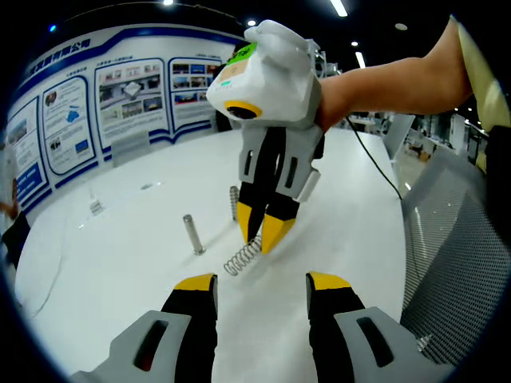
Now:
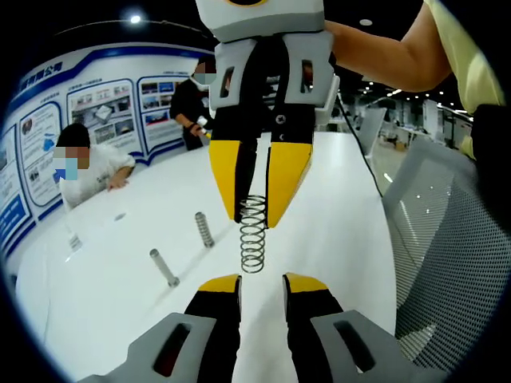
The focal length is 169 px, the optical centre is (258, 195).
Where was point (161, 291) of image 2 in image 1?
[186, 258]
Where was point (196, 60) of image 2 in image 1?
[231, 47]
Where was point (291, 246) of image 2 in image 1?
[315, 228]
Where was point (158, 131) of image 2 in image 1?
[186, 111]
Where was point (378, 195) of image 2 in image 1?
[397, 197]
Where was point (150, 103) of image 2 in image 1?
[180, 83]
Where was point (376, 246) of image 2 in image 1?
[391, 241]
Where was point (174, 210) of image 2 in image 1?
[204, 185]
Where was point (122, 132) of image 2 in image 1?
[150, 108]
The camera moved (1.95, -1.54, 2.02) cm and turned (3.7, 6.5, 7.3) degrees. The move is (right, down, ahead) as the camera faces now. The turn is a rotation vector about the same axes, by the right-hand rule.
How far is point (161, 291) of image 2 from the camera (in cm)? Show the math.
In image 1: (186, 258)
Lens distortion: too large to triangulate
Depth by eye ≈ 16.8 cm
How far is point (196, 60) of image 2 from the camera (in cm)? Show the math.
In image 1: (231, 47)
Lens distortion: too large to triangulate
Depth by eye ≈ 209.3 cm
